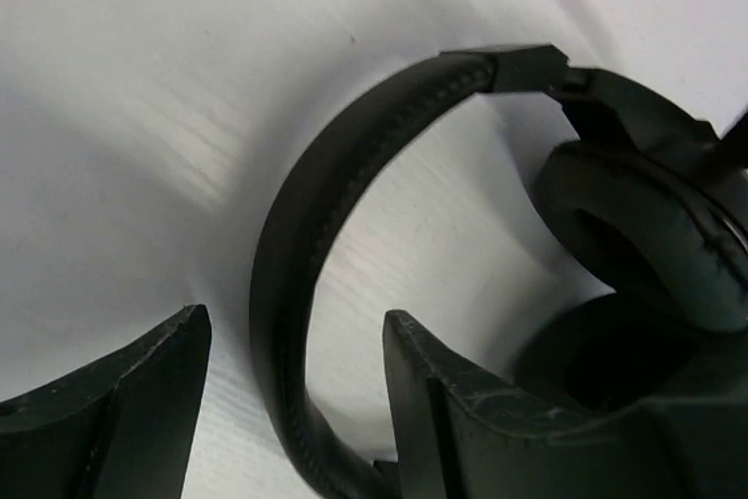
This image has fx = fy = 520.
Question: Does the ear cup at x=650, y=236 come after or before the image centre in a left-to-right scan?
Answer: After.

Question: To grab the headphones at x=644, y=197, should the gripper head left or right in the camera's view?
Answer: Right.

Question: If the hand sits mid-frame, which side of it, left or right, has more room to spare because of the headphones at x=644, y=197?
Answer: Left.

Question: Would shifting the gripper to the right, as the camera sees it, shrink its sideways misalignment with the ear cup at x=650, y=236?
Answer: Yes.

